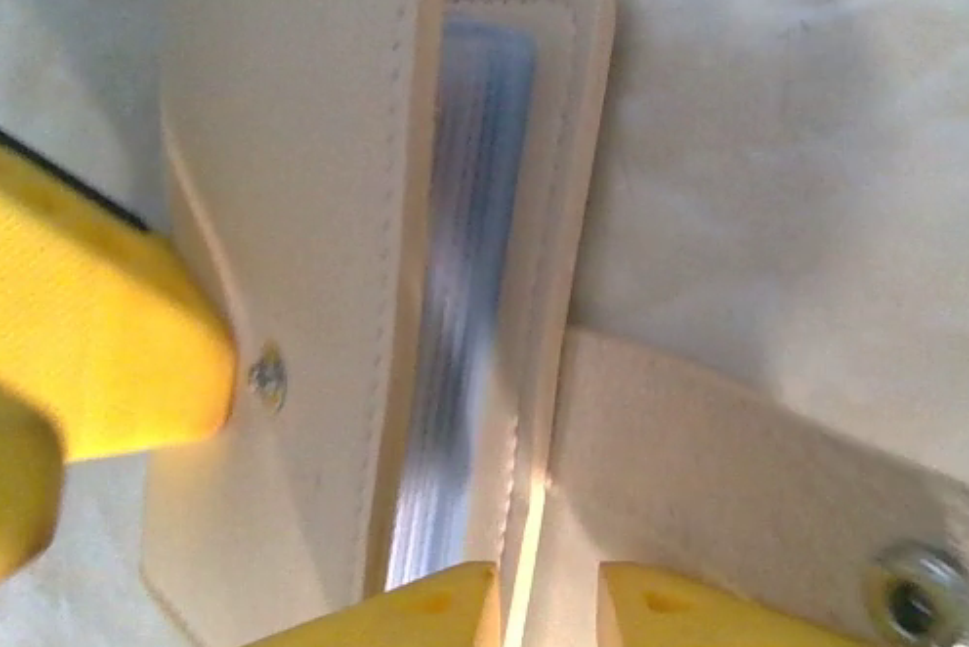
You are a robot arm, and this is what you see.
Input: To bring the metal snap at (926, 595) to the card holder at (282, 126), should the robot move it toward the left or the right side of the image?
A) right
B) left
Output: B
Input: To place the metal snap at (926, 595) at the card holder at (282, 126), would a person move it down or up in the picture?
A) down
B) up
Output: B
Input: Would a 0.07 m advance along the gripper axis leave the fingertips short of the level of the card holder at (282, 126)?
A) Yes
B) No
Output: B
